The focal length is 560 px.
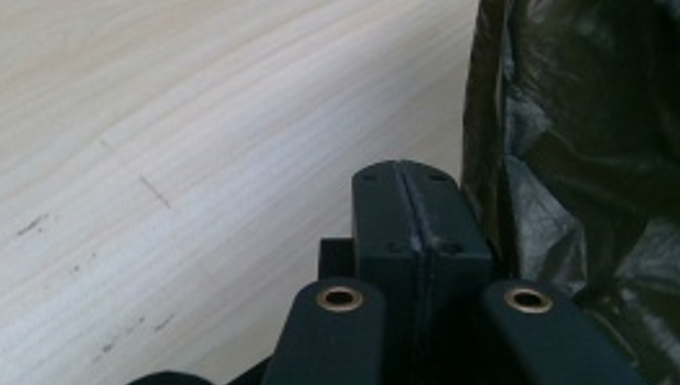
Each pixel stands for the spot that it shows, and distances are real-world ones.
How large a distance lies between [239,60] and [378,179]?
0.615 feet

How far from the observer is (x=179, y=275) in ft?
0.710

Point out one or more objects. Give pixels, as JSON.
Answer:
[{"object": "film", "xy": [629, 120]}]

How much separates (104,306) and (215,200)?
2.33 inches

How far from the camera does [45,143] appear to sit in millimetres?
238

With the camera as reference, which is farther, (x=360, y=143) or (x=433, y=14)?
(x=433, y=14)

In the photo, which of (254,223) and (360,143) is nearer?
(254,223)

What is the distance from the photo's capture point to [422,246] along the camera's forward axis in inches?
3.34

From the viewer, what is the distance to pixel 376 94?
11.11 inches

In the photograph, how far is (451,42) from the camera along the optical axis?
31.3 cm

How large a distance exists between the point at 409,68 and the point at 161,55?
0.127 m

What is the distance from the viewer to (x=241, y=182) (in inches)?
9.56

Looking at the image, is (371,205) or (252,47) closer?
(371,205)

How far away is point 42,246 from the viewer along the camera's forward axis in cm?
21.4

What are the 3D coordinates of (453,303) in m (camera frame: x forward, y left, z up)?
(0.082, -0.017, -0.016)

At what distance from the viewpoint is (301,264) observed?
0.226 metres

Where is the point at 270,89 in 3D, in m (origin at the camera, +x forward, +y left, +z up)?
(0.273, 0.034, 0.051)
